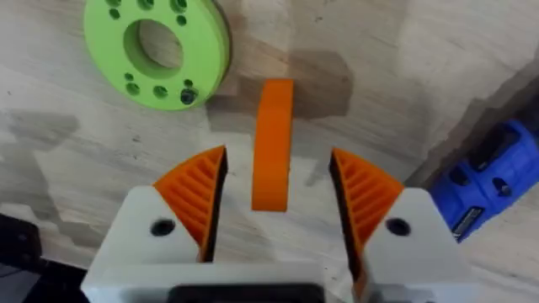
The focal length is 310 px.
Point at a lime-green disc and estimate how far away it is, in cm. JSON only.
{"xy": [167, 88], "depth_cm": 20.7}
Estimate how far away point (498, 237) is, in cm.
29.5
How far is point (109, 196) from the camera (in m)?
0.307
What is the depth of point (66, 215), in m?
0.331
